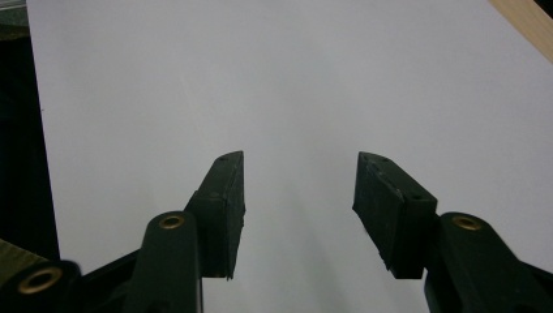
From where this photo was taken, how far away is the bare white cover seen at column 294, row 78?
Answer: Around 10.9 in
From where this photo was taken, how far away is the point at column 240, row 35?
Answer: Around 11.6 in
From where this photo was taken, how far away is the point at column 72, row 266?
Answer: Around 2.3 in
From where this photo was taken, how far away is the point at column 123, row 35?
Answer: Around 11.2 in
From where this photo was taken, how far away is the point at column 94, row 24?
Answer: Around 11.3 in
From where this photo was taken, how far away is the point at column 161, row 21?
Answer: Around 11.6 in
